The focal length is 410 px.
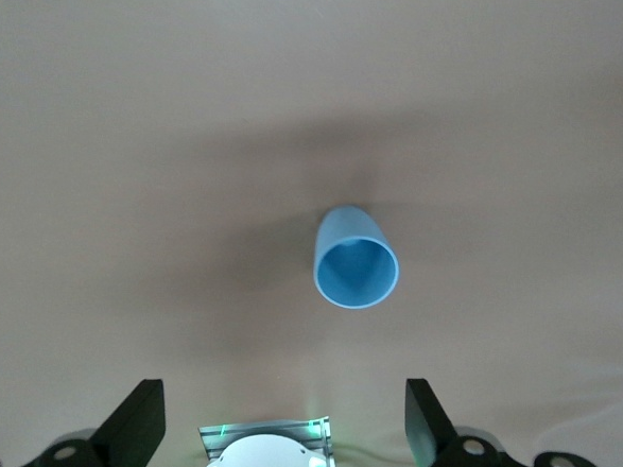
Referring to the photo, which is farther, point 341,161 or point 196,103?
point 341,161

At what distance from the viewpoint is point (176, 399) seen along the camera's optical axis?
22.92 inches

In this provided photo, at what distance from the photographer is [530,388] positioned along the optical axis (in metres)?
0.593

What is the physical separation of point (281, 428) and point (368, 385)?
153mm

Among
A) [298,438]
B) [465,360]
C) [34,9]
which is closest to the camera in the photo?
[34,9]

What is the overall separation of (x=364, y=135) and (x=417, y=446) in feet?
1.112

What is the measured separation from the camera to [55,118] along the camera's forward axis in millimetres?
403

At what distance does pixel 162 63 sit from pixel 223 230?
18.3 centimetres

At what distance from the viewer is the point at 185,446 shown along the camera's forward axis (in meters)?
0.631

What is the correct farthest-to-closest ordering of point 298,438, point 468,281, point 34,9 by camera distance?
point 298,438 > point 468,281 > point 34,9

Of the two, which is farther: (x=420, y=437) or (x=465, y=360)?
(x=465, y=360)

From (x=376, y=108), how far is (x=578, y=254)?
0.314 metres

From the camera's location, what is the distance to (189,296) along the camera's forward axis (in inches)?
19.93

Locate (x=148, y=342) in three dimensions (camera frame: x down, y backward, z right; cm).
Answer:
(14.2, -53.5, -21.3)

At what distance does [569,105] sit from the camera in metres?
0.413

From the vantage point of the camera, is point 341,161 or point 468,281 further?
point 468,281

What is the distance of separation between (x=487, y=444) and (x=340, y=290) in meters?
0.316

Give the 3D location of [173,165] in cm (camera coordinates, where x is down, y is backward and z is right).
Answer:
(-7.2, -43.1, -14.5)

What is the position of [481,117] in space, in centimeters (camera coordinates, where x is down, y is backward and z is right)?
(-11.9, -41.7, 17.3)

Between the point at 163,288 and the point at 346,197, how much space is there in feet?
0.807

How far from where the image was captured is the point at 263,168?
437 mm

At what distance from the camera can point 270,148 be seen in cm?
42.7

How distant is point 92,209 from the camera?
0.450m
